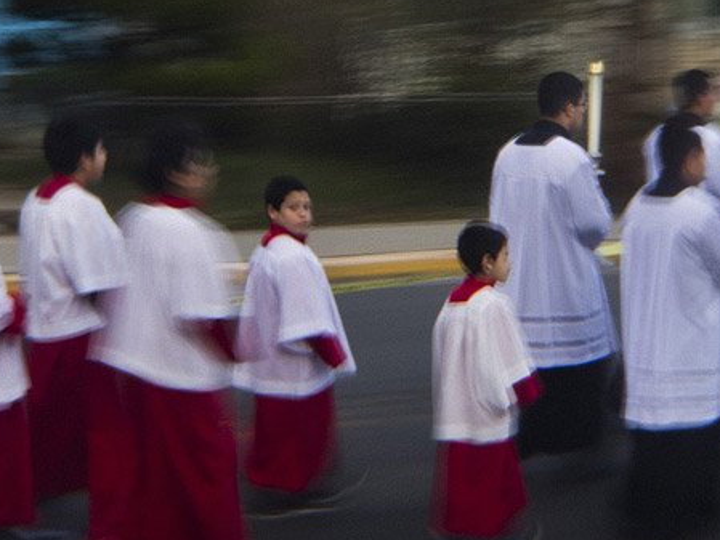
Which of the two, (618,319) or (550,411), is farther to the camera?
(618,319)

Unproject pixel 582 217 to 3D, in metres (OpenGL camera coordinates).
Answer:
(0.81, 0.19, -5.74)

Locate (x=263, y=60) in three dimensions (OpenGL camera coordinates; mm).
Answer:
(-794, 1730, -12960)

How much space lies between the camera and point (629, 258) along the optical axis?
17.1 ft

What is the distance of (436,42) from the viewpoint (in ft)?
43.8

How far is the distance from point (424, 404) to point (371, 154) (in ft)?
21.1

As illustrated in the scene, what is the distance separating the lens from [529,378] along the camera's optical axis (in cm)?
479

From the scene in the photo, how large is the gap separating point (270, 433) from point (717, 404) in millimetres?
1518

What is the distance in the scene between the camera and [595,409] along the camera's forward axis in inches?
235

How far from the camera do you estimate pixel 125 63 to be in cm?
1273

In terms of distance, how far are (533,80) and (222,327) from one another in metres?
9.39

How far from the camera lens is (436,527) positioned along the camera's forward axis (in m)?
4.90

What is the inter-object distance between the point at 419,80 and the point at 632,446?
8.44 m

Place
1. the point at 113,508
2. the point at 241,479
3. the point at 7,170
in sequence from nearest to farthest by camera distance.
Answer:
the point at 113,508, the point at 241,479, the point at 7,170

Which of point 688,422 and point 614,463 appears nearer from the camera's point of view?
point 688,422

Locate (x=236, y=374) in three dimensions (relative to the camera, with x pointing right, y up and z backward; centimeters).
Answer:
(-45, -38, -585)

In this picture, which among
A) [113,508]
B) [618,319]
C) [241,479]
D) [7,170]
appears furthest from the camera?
[7,170]

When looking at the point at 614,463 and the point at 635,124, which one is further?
the point at 635,124

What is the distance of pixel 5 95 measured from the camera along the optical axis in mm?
11673

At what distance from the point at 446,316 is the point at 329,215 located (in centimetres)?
822

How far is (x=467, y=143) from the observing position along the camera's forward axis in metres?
13.4

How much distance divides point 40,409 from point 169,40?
804 cm

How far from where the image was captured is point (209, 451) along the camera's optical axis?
4467mm
